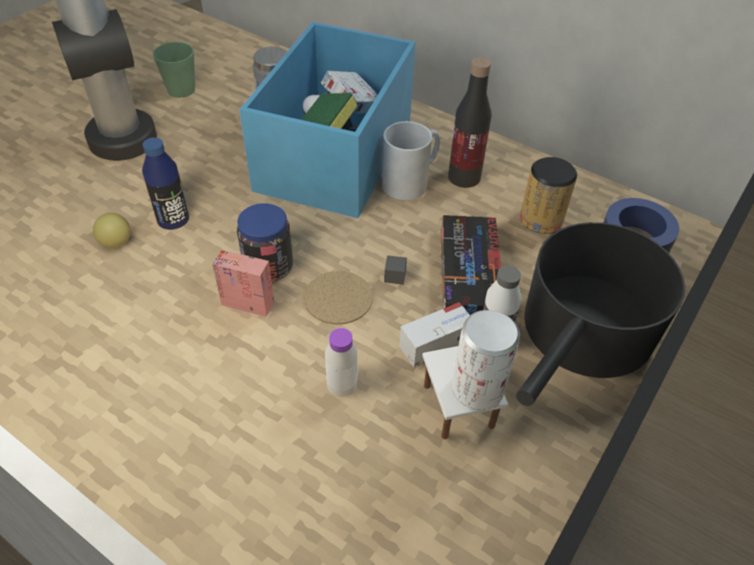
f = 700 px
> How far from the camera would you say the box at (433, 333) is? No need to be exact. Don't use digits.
thirty-eight inches
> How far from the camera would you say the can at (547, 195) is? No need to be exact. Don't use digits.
forty-three inches
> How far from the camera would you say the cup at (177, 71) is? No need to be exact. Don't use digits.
fifty-three inches
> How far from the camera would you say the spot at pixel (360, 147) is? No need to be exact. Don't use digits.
forty-three inches
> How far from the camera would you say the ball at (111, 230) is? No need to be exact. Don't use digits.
forty-three inches
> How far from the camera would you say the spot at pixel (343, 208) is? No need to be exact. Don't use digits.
forty-six inches
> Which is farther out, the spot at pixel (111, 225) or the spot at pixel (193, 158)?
the spot at pixel (193, 158)
